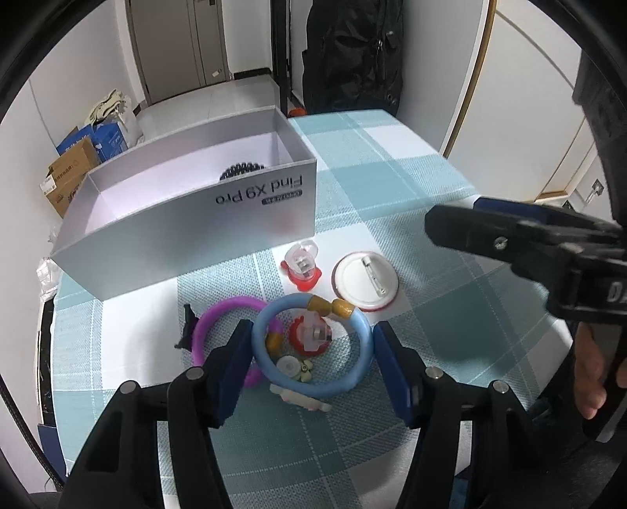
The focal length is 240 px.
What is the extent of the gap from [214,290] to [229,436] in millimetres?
89

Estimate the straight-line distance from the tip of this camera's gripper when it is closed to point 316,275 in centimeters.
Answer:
3.5

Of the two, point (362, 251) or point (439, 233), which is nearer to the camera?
point (439, 233)

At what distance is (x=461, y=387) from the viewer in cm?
6.6

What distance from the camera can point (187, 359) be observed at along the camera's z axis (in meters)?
0.119

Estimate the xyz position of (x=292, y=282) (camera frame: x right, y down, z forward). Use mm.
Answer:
(-13, 10, 148)

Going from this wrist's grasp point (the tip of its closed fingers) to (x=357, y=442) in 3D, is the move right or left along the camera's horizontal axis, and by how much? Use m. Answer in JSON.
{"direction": "right", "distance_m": 0.023}

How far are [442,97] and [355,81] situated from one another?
0.166m

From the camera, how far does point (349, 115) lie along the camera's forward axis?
0.919 feet

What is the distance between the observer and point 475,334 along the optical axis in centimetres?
12.6

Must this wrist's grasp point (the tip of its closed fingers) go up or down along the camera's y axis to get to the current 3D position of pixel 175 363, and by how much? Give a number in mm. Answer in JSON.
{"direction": "down", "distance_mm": 22}

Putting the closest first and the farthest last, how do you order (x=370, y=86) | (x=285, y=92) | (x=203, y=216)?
(x=203, y=216) < (x=370, y=86) < (x=285, y=92)

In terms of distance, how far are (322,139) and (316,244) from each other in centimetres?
14.7

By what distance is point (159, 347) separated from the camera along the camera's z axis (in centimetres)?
12.2

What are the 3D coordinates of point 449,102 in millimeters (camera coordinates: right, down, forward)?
(238, -287, 296)

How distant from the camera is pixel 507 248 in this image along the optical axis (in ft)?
0.216

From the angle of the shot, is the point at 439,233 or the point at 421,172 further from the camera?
the point at 421,172

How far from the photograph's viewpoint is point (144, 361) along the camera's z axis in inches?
4.54

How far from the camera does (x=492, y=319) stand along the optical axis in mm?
131

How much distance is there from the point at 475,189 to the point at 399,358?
0.216 metres

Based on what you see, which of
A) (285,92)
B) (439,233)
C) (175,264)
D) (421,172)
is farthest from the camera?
(285,92)

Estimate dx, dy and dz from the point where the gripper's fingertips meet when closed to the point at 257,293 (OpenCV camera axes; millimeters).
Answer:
(-33, -19, 13)

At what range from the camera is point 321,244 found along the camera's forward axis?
163 millimetres

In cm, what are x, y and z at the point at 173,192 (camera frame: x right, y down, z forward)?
(-12.7, -6.8, 18.7)

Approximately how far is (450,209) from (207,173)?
190 mm

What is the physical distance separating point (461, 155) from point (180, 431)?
1.836 ft

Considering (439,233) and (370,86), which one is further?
(370,86)
